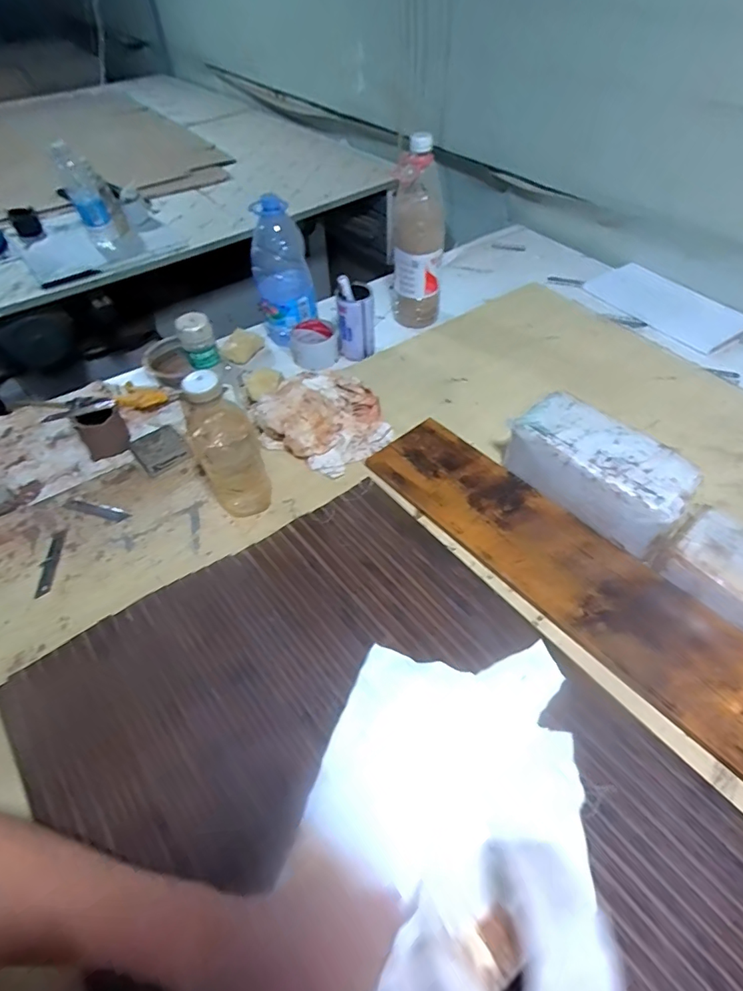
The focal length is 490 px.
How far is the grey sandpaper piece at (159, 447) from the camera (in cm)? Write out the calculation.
Edge pixels: (137, 461), (184, 436)
Physical size ≈ 7.9 cm
Apparent size = √((184 - 137)² + (461 - 436)²) = 53 px
Depth = focal length × physical size / apparent size = 490 × 7.9 / 53 = 73.0 cm
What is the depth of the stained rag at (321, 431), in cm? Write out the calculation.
Edge pixels: (265, 447), (359, 381)
Physical size ≈ 17.0 cm
Apparent size = √((359 - 265)² + (447 - 381)²) = 115 px
Depth = focal length × physical size / apparent size = 490 × 17.0 / 115 = 72.4 cm
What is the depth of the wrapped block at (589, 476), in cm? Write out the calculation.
Edge pixels: (514, 420), (679, 524)
Physical size ≈ 24.9 cm
Apparent size = √((679 - 514)² + (524 - 420)²) = 195 px
Depth = focal length × physical size / apparent size = 490 × 24.9 / 195 = 62.6 cm
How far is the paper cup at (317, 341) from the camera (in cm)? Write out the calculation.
Edge pixels: (315, 318), (315, 371)
Physical size ≈ 9.8 cm
Apparent size = 371 - 318 = 53 px
Depth = focal length × physical size / apparent size = 490 × 9.8 / 53 = 90.6 cm
